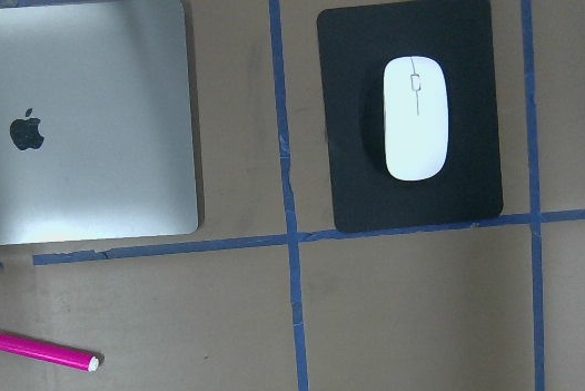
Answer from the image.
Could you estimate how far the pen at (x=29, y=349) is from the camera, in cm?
49.4
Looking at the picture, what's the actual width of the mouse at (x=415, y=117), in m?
0.059
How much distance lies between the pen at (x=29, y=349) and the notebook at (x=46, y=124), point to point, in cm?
21.2
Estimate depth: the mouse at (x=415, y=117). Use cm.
46.9
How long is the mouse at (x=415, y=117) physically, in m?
0.111
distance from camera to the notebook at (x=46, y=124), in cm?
47.9
